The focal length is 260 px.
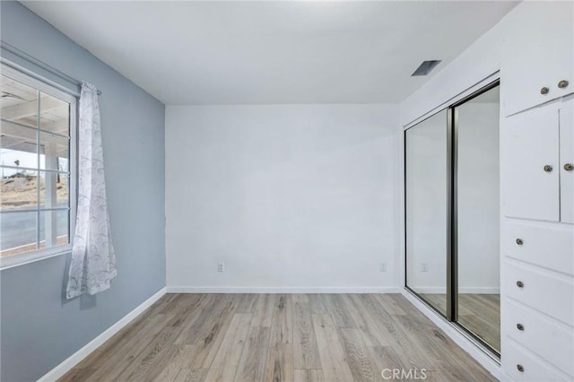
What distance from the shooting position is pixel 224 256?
3.60m

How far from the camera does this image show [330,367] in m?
2.02

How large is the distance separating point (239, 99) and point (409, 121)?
2212 mm

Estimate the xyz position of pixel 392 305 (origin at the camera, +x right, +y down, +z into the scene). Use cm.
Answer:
(128, 139, 316)

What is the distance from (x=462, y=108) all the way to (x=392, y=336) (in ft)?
8.68

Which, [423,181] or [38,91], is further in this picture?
[423,181]

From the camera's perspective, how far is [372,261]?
11.7 feet

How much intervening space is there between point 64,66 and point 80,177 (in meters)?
0.84

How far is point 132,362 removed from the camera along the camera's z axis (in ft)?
6.88

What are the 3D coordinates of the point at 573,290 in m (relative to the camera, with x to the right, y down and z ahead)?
(1.51, 0.53, 1.37)

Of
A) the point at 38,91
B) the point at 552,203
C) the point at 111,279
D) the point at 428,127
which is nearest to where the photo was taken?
the point at 552,203

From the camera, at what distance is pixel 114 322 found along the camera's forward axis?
8.29ft

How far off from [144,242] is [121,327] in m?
0.90

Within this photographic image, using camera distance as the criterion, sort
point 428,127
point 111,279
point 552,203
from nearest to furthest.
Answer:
point 552,203
point 111,279
point 428,127

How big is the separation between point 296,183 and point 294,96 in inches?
44.7

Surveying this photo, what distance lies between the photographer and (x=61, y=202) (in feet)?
6.68

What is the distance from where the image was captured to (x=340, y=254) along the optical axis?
11.8ft

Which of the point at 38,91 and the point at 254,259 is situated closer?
the point at 38,91

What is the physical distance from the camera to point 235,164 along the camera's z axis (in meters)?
3.62

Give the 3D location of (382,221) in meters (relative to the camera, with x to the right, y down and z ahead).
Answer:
(1.31, 0.43, 3.58)

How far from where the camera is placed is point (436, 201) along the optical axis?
318 cm

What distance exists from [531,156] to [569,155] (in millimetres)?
215

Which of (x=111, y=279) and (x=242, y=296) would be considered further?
(x=242, y=296)
